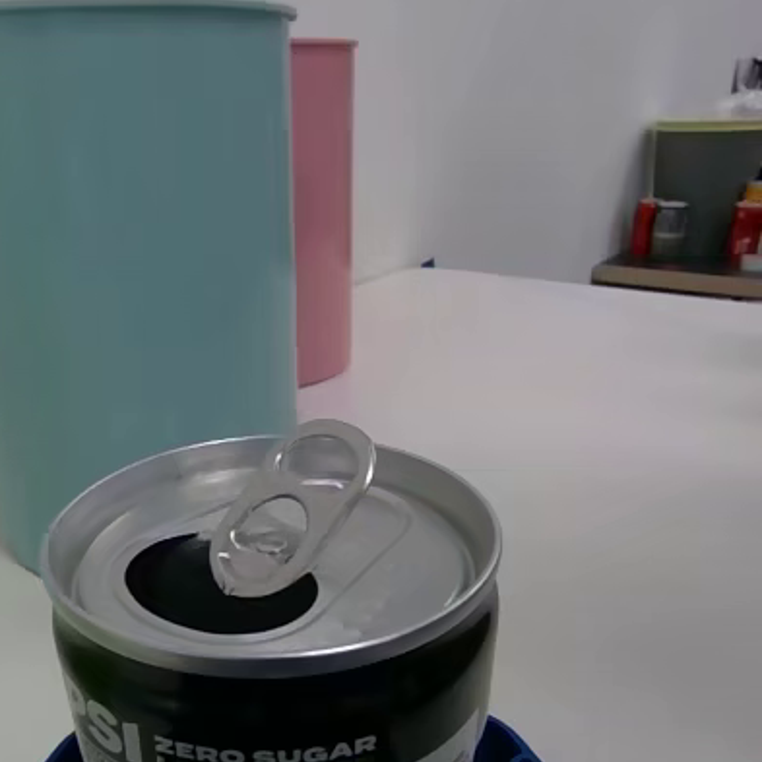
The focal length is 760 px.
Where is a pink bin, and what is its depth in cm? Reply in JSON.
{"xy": [326, 200], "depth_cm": 51.0}
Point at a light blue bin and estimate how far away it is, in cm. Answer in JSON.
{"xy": [103, 239], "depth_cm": 26.6}
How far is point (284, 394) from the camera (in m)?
0.34
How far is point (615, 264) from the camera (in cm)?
142.4
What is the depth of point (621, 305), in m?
0.72
